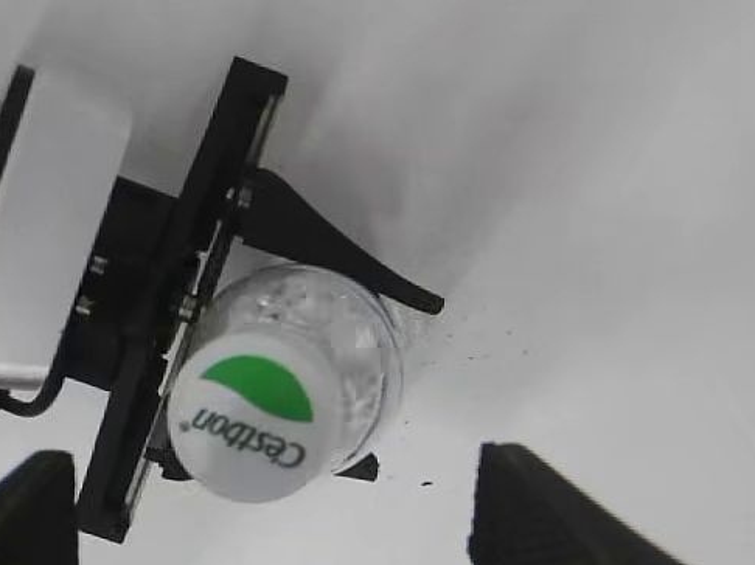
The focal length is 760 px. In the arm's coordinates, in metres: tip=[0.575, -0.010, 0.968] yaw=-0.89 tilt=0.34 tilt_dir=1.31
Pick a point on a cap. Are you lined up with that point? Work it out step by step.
Cap: pixel (244, 421)
Where the gripper would land: (292, 474)
Gap right in the picture ≈ -0.008 m
Gap up in the picture ≈ 0.009 m
Picture right, in the arm's axes = (cos(yaw), sin(yaw)) = (cos(-0.89), sin(-0.89)) = (0.629, -0.777)
Picture up, in the arm's axes = (-sin(yaw), cos(yaw)) = (0.777, 0.629)
Move = gap right × picture right + gap up × picture up = -0.008 × (0.629, -0.777) + 0.009 × (0.777, 0.629) = (0.002, 0.012) m
New position = tip + move = (0.575, -0.010) + (0.002, 0.012) = (0.577, 0.002) m
Length of the move = √(0.002² + 0.012²) = 0.012 m
Lined up (within 0.02 m)? 0.012 < 0.02, so yes
